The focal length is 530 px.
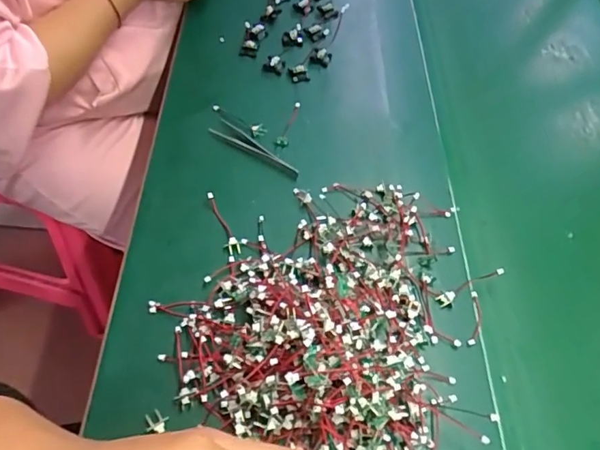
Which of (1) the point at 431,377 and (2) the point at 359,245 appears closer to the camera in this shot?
(1) the point at 431,377

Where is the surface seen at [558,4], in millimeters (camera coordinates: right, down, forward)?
(514, -441, 1085)

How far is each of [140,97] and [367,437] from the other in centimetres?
50.6

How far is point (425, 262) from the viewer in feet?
1.542

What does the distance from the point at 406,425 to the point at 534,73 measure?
90.6 centimetres

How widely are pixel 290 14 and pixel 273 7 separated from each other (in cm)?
2.8

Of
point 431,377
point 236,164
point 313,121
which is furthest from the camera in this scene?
point 313,121

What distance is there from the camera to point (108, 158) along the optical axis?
66.2 cm

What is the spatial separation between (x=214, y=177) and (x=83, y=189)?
0.253 meters

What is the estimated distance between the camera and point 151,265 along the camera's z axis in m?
0.450

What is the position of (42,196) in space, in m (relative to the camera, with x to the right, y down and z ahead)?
(-0.349, -0.038, 0.690)

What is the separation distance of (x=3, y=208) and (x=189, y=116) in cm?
93.0

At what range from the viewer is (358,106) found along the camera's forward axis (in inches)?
23.73

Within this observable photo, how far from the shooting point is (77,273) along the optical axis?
3.286 ft

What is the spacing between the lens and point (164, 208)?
1.627ft

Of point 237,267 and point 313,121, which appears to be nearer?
point 237,267

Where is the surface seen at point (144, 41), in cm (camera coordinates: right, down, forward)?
(-20.0, -23.5, 65.7)

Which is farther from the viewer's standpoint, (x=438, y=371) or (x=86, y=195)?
(x=86, y=195)

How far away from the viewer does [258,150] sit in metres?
0.527

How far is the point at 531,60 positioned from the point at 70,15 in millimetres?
925

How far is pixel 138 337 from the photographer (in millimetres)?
412

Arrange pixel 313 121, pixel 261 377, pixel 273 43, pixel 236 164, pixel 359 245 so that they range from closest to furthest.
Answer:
pixel 261 377
pixel 359 245
pixel 236 164
pixel 313 121
pixel 273 43

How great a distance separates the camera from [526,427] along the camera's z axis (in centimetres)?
41.8
